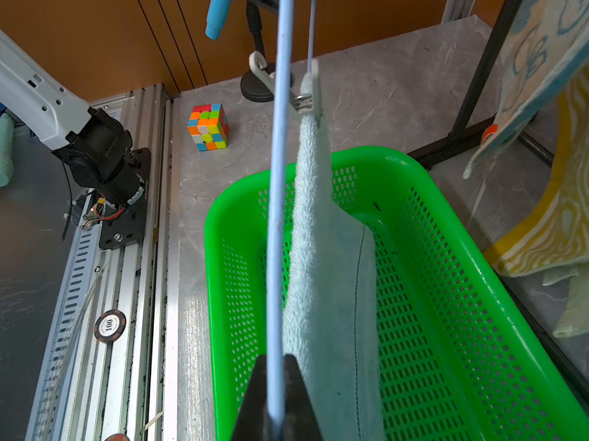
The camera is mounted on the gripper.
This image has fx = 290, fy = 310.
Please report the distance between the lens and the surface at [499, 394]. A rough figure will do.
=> approx. 274 millimeters
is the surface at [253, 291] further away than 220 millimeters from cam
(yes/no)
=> yes
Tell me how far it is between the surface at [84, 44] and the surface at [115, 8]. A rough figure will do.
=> approx. 106 millimeters
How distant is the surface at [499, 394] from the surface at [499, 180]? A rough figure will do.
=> approx. 288 millimeters
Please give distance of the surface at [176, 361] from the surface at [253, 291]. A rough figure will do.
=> approx. 125 millimeters
